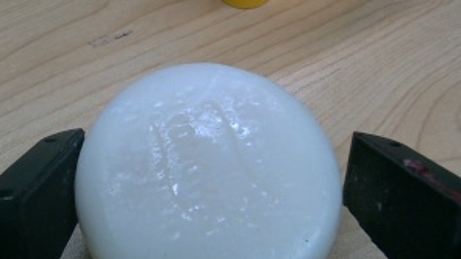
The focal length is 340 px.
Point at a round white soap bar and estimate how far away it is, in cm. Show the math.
Pixel: (208, 188)
Edges: (77, 190), (339, 190)
Span in the image = 339 - 77 = 262 px
Real span: about 5.7 cm
Depth = focal length * real span / span in the image = 340 * 5.7 / 262 = 7.4 cm
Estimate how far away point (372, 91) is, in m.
0.131
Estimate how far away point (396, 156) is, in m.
0.075
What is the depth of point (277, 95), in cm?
8.1
